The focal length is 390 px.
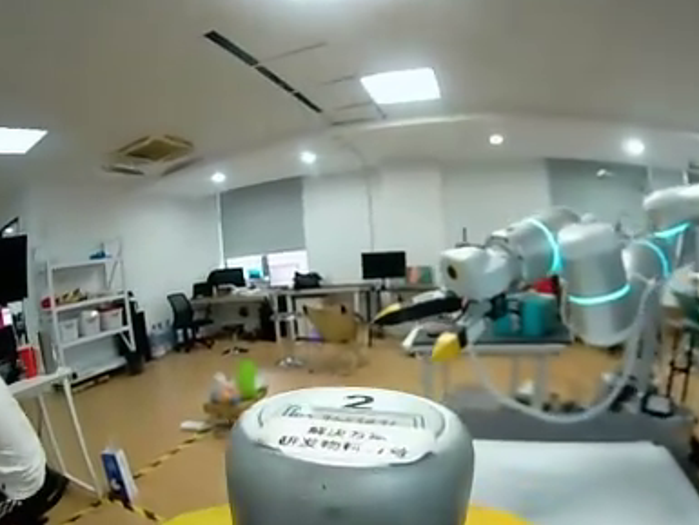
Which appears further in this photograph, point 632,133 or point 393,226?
point 393,226

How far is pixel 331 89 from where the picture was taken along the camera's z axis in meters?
3.16

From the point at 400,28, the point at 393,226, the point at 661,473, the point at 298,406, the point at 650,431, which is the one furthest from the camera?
the point at 393,226

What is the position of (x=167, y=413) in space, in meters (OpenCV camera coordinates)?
(-1.528, 1.186, 2.760)

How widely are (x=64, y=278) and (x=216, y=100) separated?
9.220 ft

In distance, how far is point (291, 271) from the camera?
5702 millimetres

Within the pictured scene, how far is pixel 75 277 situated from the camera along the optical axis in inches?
152.65

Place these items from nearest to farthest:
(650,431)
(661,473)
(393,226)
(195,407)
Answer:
1. (661,473)
2. (650,431)
3. (195,407)
4. (393,226)

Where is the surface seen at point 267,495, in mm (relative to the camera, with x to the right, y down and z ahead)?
(-14, 39, 55)

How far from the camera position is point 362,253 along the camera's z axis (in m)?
5.06

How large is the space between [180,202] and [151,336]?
208.6 centimetres

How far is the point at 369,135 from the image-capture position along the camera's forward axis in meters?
4.20

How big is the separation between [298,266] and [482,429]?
16.835 feet

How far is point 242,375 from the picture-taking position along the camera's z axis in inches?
105.02

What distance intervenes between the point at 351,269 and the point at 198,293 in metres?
2.36

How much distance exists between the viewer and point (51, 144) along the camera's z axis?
9.305ft

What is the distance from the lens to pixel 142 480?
5.585ft

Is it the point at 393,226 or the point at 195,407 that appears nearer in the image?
the point at 195,407

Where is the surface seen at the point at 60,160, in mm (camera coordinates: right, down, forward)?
(-3140, -1325, 3289)

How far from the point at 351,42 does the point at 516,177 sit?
323.0 centimetres

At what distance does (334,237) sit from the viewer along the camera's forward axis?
5.55 metres

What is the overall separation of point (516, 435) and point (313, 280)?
4901 mm

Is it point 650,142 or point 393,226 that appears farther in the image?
point 393,226
